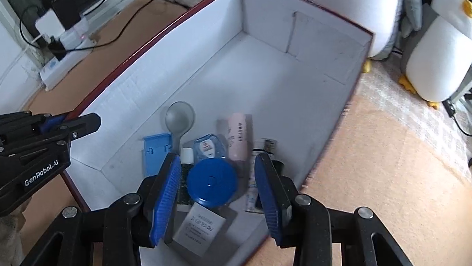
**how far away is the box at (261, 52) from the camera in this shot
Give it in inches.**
~12.4 inches

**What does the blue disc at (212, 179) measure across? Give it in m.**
~0.049 meters

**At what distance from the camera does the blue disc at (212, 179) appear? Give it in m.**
~0.201 meters

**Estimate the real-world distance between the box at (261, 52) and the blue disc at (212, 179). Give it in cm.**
~20.3 centimeters

